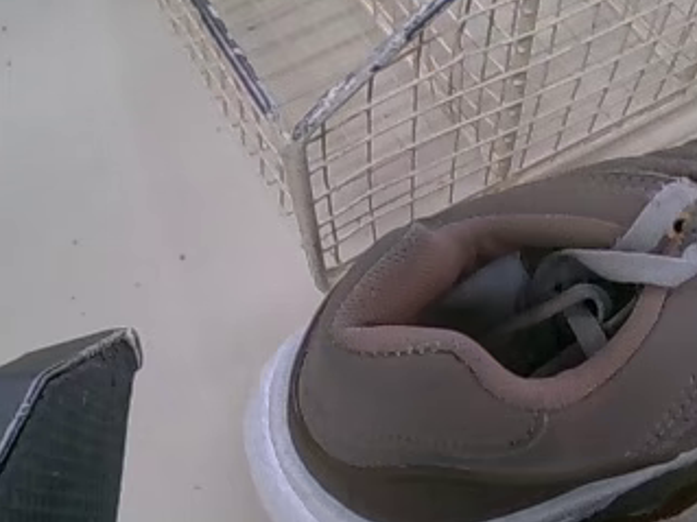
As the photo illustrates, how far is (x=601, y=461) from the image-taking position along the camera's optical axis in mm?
174

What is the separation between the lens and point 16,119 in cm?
32.0

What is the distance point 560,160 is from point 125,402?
0.21m

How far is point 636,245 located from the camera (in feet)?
0.60

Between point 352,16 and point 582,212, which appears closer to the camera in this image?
point 582,212

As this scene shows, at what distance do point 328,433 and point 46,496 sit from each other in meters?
0.11

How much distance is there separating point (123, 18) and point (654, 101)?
20.0 centimetres

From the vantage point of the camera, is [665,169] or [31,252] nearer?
[665,169]

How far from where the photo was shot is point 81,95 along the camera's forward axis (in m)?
0.32

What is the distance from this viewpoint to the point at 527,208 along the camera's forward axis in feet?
0.63

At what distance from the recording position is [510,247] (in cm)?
19.0

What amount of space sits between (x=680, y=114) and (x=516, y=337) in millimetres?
136

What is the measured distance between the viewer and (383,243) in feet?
0.63

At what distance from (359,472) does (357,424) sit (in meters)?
0.01

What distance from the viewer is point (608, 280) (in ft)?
0.61

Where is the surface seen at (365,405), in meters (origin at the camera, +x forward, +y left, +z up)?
(0.175, -0.003, -0.029)

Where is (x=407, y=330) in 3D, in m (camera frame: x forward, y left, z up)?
(0.174, -0.012, -0.014)

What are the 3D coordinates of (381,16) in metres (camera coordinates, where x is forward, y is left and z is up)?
(0.332, -0.012, 0.093)

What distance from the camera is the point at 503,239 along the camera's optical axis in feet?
0.62

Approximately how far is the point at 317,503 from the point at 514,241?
0.08m

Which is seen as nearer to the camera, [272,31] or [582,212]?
[582,212]
